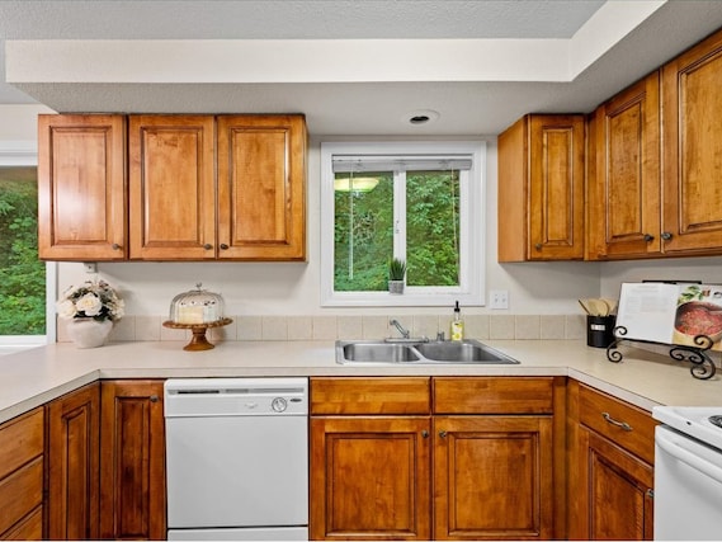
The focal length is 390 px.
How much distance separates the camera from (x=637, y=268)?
216 cm

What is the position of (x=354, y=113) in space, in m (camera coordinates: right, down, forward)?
(-0.04, -0.81, 2.01)

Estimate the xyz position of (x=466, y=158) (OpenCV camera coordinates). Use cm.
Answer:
(64, -69, 242)

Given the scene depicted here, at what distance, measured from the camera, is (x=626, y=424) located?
1.38 metres

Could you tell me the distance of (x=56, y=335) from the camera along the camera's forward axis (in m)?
2.23

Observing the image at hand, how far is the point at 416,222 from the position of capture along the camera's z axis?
8.14ft

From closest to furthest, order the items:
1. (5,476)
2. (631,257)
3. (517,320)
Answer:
(5,476) → (631,257) → (517,320)

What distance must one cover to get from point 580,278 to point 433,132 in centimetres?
126

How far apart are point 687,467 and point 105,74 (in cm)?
247

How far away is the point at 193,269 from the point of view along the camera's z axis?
2282mm

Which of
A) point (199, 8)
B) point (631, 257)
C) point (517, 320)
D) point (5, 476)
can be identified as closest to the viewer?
point (5, 476)

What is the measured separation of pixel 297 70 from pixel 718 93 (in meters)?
1.55

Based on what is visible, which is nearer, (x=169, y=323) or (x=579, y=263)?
(x=169, y=323)

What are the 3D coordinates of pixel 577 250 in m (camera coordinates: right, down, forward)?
(1.14, -0.11, 2.11)

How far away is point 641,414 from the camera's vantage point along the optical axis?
1.32 m

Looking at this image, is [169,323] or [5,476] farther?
[169,323]

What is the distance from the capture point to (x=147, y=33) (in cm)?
162

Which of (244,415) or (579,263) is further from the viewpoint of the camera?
(579,263)

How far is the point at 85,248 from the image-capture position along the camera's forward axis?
194 cm

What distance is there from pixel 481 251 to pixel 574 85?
0.98m

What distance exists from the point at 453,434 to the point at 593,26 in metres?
1.78

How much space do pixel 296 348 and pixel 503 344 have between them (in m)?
1.16

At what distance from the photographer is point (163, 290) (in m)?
2.28
